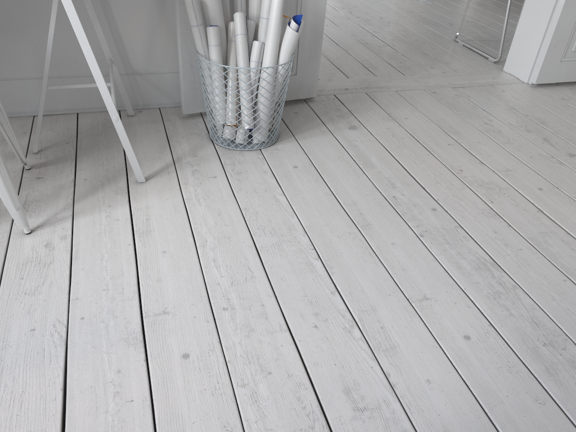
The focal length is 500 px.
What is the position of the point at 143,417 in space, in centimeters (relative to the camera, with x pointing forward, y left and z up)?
(103, 30, -42)

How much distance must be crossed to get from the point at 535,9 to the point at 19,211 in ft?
8.99

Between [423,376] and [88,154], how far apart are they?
1.43m

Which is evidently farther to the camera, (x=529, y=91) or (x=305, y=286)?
(x=529, y=91)

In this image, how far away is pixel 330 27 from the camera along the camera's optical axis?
3.58m

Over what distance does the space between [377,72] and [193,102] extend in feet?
3.94

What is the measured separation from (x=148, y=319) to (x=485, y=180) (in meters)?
1.36

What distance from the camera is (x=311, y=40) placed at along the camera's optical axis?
225cm

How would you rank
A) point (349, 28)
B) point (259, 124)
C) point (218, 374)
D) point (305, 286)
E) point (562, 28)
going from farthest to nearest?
point (349, 28)
point (562, 28)
point (259, 124)
point (305, 286)
point (218, 374)

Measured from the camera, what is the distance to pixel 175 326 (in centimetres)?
123

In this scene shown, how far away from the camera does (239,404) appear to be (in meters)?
1.07

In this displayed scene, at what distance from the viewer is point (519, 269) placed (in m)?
1.50

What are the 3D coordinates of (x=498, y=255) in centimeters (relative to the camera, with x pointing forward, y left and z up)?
(155, -66, -13)

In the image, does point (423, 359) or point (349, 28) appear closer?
point (423, 359)

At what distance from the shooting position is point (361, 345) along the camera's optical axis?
1.22 meters

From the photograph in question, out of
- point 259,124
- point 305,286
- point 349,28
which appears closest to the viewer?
point 305,286

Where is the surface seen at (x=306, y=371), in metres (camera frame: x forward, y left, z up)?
(1.16, -0.04, -0.37)

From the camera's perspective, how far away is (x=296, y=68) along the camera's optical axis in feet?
7.55

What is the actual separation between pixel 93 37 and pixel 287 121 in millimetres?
871

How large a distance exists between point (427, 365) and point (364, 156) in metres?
1.02

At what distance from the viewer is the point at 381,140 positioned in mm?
2149

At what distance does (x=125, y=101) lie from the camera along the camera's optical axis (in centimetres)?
214

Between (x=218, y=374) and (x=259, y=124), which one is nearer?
(x=218, y=374)
